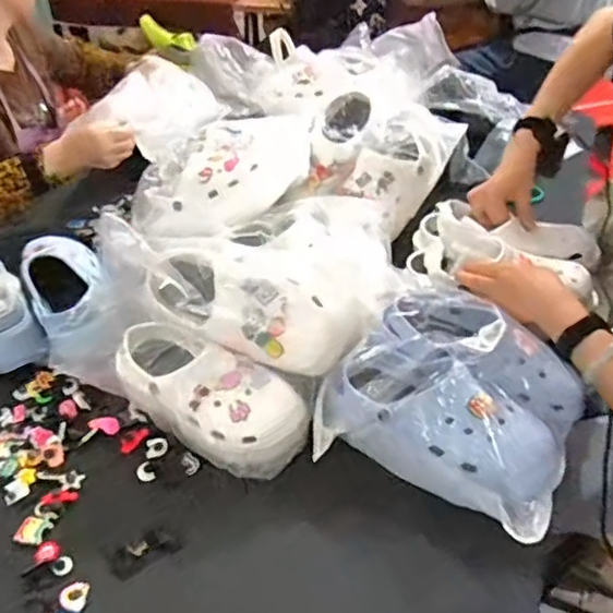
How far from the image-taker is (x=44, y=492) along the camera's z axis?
72.1 cm

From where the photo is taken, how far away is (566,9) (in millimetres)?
1864

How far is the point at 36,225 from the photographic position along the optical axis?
1083 millimetres

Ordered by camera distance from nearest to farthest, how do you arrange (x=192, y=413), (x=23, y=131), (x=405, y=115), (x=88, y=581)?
(x=88, y=581)
(x=192, y=413)
(x=405, y=115)
(x=23, y=131)

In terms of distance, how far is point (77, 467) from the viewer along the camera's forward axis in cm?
74.4

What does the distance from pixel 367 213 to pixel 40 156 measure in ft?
1.763

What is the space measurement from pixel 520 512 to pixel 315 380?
0.259 metres

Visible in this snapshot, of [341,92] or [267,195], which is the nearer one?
[267,195]

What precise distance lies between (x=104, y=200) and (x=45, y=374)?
42.4 centimetres

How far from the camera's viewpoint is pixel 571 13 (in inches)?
73.38

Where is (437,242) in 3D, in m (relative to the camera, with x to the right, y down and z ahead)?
(0.189, -0.092, 0.905)

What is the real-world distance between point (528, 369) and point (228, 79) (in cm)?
103.7

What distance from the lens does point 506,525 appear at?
61.7 centimetres

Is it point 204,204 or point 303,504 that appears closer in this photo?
point 303,504

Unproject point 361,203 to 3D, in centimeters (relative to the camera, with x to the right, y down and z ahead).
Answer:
(8.4, -15.8, 96.4)

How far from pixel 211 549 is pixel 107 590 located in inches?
4.28

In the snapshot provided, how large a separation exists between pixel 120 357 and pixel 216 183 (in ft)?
1.016

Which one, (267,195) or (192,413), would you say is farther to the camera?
(267,195)

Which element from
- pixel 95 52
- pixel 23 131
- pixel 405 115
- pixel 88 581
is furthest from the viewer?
pixel 95 52

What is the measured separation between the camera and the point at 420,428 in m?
0.678

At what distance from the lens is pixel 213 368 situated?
71.4 cm

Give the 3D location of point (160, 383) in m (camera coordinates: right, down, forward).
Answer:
(-0.168, 0.089, 0.729)

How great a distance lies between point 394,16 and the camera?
2057 mm
